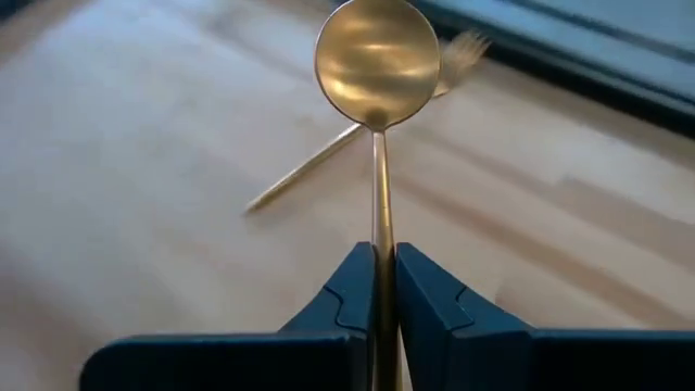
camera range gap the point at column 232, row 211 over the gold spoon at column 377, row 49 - 104mm
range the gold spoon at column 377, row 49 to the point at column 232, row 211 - 154mm
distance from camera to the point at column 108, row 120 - 284mm
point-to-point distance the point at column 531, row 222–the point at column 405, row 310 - 174mm
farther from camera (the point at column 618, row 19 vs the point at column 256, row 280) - the point at column 618, row 19
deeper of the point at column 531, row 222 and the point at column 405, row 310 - the point at column 531, row 222
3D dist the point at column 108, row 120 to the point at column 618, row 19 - 431mm
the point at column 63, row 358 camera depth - 206mm
